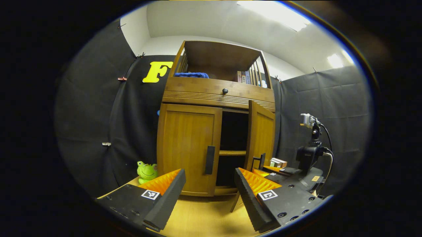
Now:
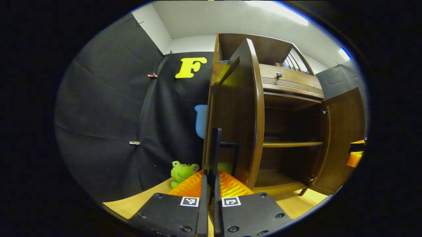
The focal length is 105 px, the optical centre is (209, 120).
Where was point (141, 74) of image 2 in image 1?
[112, 78]
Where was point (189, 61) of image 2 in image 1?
[157, 65]
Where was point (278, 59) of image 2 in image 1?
[244, 66]
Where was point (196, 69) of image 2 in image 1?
[162, 74]
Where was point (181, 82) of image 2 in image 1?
[147, 86]
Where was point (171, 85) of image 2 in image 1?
[138, 88]
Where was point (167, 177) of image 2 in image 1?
[136, 175]
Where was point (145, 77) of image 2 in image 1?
[115, 81]
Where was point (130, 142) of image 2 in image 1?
[102, 143]
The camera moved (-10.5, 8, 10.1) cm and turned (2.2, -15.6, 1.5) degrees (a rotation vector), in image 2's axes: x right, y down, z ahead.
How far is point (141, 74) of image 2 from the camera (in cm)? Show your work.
Same point in image 1: (112, 78)
Lens distortion: too large to triangulate
Estimated depth ~ 76.3 cm
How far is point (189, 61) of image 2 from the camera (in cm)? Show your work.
Same point in image 1: (157, 65)
Lens distortion: too large to triangulate
Estimated depth ~ 96.4 cm
